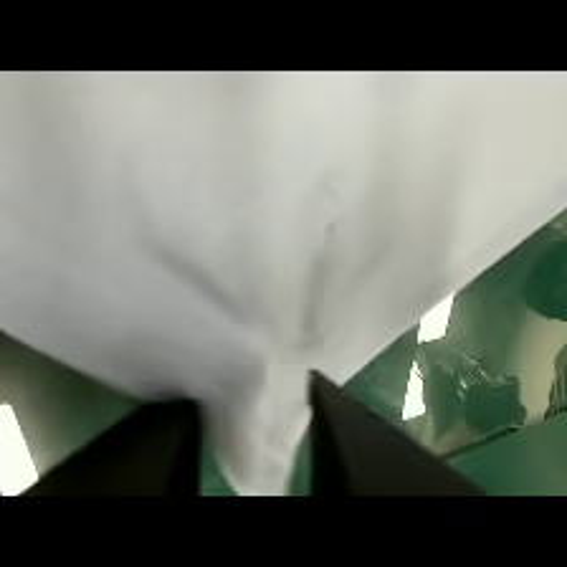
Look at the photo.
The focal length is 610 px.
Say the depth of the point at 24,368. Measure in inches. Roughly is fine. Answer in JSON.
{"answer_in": 5}
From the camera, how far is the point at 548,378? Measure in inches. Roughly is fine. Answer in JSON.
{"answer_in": 9}
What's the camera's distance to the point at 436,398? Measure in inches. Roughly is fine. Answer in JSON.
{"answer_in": 8}
